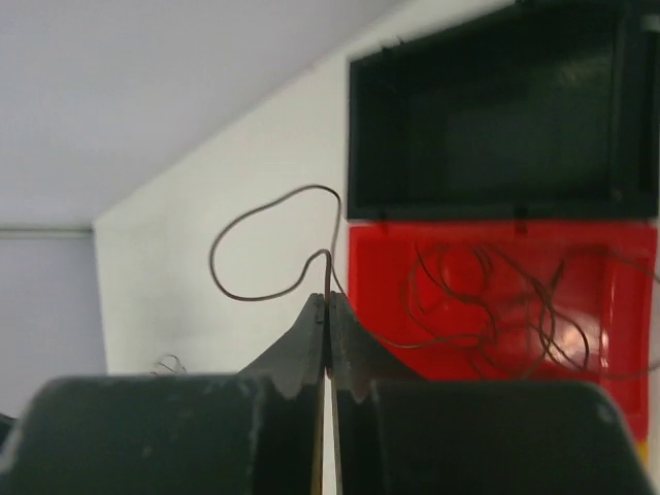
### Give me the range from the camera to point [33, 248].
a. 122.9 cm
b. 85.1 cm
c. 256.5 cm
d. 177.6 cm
b

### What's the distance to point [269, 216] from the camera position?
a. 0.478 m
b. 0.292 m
a

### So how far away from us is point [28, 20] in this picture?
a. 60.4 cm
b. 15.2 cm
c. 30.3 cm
c

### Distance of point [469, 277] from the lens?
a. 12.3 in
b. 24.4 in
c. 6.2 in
a

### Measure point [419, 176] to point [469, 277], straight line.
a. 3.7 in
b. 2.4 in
a

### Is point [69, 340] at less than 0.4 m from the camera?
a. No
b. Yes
a

